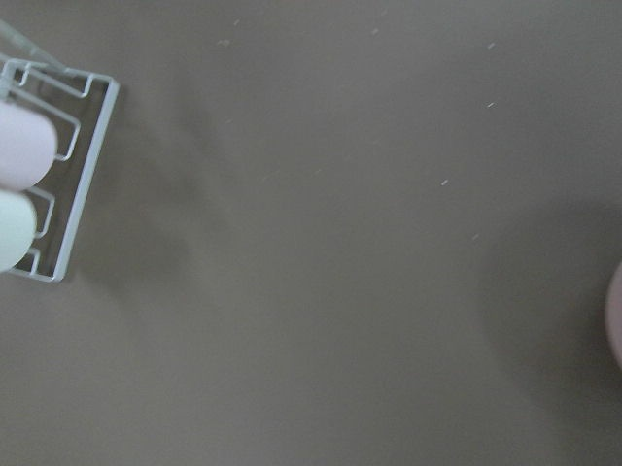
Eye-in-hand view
Guess how far pixel 303,97 is from the lens.
Answer: 18.5 inches
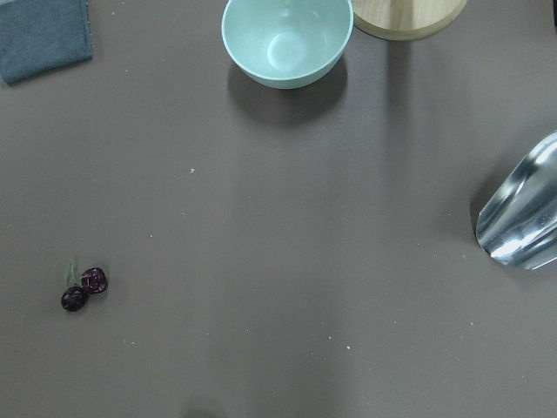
Guess how far pixel 305,13 is from the lens.
Answer: 17.7 inches
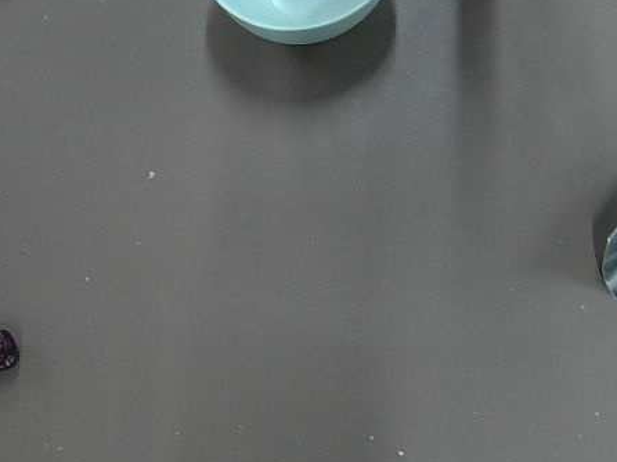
Guess how far pixel 233,342 is from the lens.
Answer: 16.4 inches
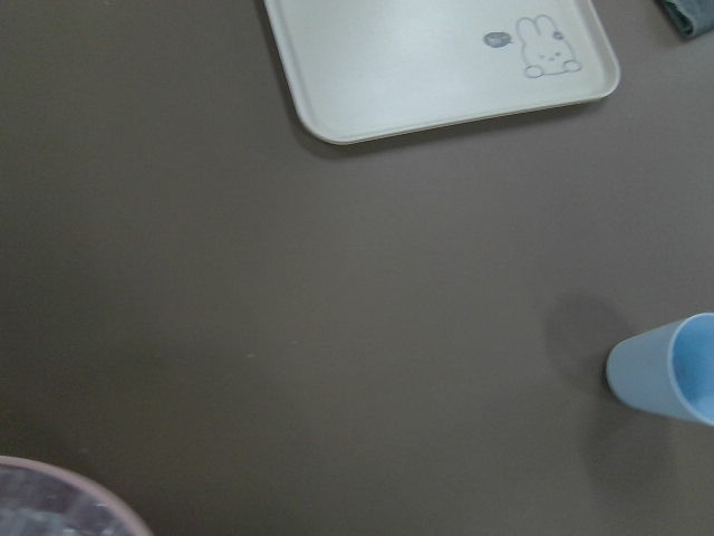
Guess how far pixel 235,251 is from the lens.
Answer: 15.0 inches
